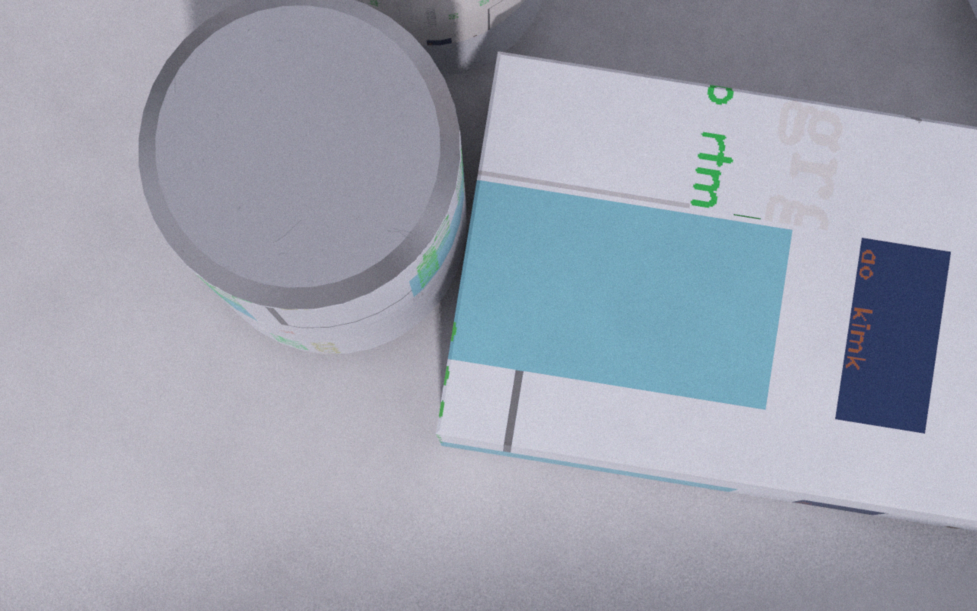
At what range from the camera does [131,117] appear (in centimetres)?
63.6

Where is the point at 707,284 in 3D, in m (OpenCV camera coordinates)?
(0.049, -0.005, 0.568)

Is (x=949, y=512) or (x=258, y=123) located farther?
(x=949, y=512)

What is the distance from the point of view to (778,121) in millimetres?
571

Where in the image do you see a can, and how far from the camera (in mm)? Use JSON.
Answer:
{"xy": [308, 170], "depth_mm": 512}

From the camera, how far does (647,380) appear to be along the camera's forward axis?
0.566 m

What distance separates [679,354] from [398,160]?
3.60 inches

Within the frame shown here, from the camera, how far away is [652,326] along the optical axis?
0.567 metres

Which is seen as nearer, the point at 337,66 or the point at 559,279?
the point at 337,66

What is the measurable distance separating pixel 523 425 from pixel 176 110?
0.111 meters

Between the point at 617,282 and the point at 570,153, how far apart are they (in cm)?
3.1

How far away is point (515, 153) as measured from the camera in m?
0.571

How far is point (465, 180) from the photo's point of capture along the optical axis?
2.082 ft

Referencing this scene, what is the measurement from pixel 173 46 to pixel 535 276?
0.129 m

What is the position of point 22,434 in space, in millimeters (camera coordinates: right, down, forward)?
(-116, 32, 629)

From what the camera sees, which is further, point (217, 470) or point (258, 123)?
point (217, 470)

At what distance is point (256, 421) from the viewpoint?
0.629 metres

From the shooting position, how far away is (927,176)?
57.0 centimetres
